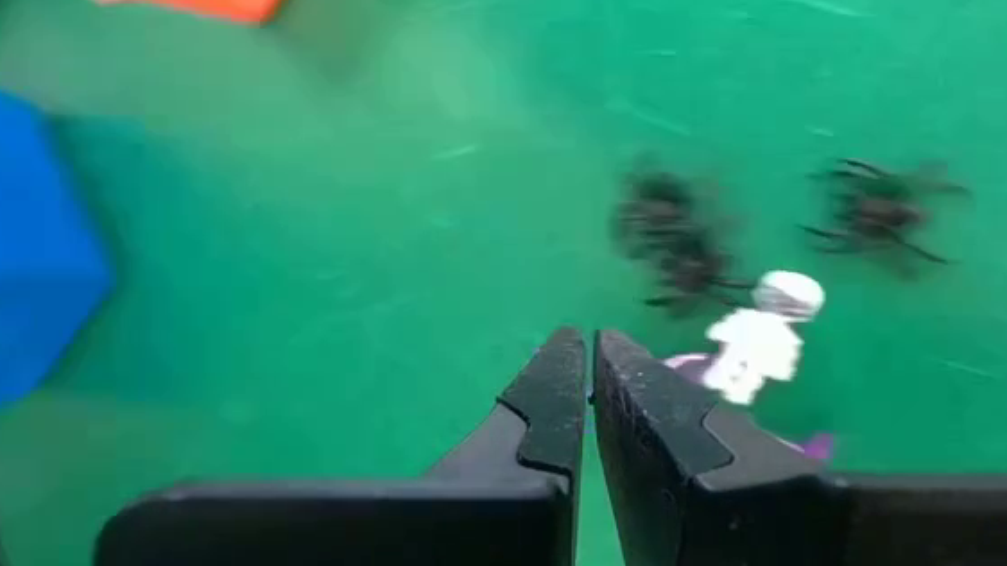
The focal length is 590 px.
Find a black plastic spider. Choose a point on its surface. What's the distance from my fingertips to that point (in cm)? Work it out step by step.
Where the fingertips would meet: at (597, 361), depth ≈ 10.9 cm
Black plastic spider: at (663, 235), depth ≈ 16.5 cm
Ahead = object depth - fingertip depth = 16.5 - 10.9 = 5.6 cm
Right of the fingertips ≈ 2.4 cm
Down from the fingertips ≈ -2.6 cm
Total distance = sqrt(ahead^2 + right^2 + down^2) = sqrt(5.6^2 + 2.4^2 + (-2.6)^2) = 6.6 cm
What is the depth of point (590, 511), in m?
0.168
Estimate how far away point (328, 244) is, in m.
0.218
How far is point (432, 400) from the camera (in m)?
0.194
